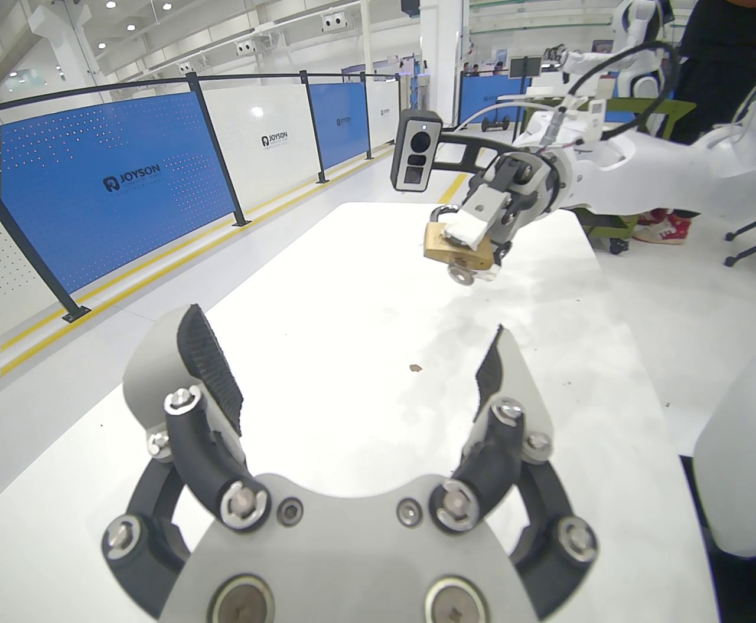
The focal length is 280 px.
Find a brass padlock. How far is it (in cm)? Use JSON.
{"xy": [437, 247], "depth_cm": 18.2}
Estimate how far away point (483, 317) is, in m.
0.383
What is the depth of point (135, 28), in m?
3.858
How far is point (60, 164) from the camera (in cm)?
143.1
